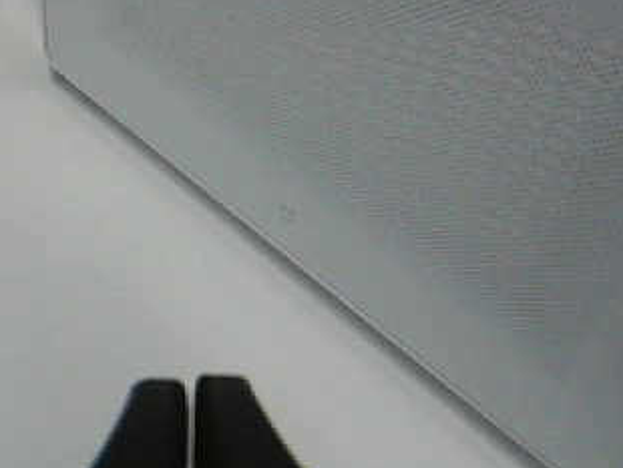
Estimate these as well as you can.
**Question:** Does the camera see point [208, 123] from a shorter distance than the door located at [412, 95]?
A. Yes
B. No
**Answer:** B

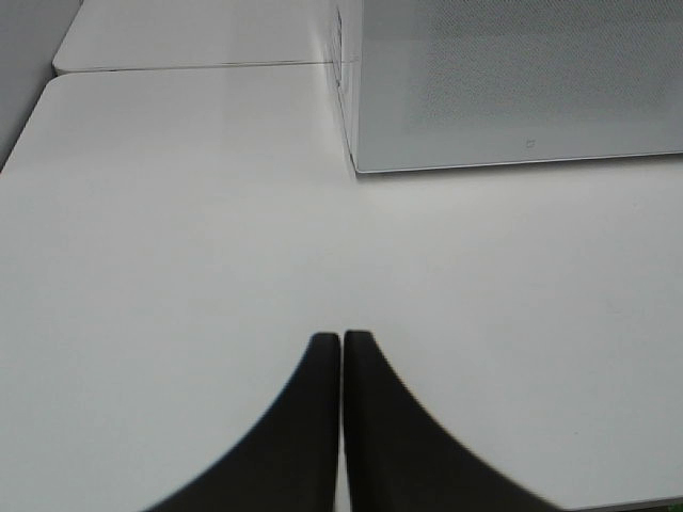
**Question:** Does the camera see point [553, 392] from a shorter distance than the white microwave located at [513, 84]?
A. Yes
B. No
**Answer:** A

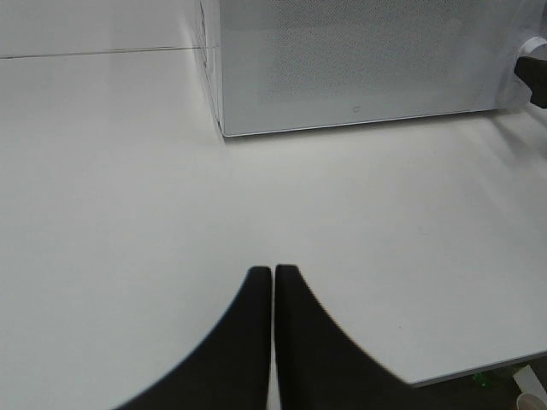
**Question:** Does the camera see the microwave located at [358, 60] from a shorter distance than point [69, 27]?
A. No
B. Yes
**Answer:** B

